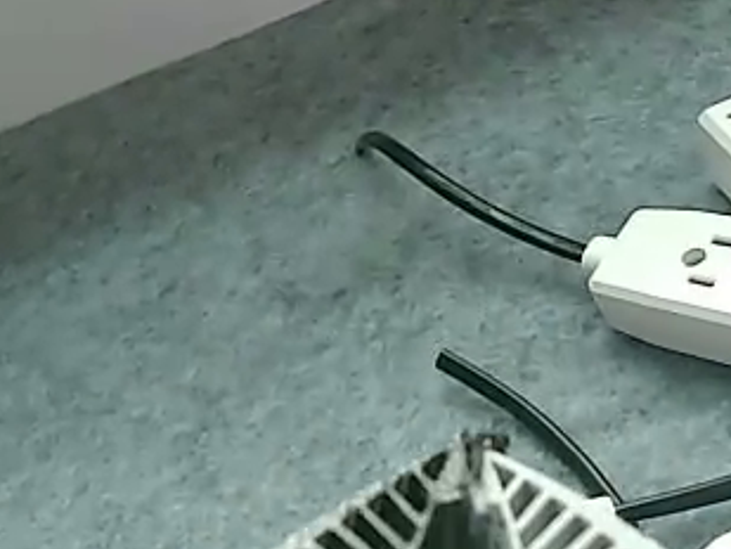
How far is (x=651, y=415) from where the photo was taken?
235 mm

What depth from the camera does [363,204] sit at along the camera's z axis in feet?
1.120

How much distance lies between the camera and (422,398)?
27.1 centimetres

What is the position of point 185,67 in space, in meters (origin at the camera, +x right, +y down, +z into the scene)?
(-0.075, -0.087, 0.469)

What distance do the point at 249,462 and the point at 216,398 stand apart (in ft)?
0.100

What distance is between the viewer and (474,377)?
0.256 meters

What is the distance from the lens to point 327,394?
28.8 centimetres

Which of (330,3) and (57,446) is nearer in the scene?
(57,446)

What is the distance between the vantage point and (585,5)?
0.367 meters

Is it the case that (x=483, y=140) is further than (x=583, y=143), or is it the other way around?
(x=483, y=140)

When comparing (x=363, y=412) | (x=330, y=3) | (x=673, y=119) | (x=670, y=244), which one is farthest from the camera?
(x=330, y=3)

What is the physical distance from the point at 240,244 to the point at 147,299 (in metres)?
0.034

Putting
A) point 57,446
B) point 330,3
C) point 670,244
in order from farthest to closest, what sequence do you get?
point 330,3, point 57,446, point 670,244

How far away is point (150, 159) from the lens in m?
0.425

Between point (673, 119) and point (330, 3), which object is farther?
point (330, 3)

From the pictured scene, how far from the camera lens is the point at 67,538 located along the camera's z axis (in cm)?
29.5

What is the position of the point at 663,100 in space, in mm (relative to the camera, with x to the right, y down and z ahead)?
(89, -52, 312)

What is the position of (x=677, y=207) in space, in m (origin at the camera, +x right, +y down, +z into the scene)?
(0.083, -0.018, 0.277)

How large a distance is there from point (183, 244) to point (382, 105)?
8.3 cm

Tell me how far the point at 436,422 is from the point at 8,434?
14.7 cm

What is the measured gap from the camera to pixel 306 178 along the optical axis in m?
0.367

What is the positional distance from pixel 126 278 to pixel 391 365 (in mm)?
126

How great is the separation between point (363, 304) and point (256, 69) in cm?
16.6
